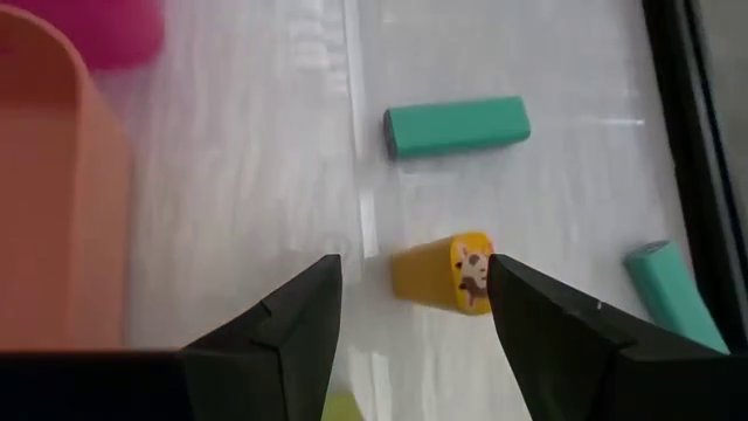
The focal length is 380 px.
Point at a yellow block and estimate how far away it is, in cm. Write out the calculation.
Location: (444, 271)
Edge pixels: (441, 239), (441, 308)
Span in the image = 308 - 239 = 69 px
True span ≈ 2.5 cm
Depth = focal length * true span / span in the image = 380 * 2.5 / 69 = 13.8 cm
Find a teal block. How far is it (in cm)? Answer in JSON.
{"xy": [457, 124], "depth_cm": 19.6}
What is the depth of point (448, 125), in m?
0.195
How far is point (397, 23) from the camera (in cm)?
22.1
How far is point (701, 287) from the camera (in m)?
0.227
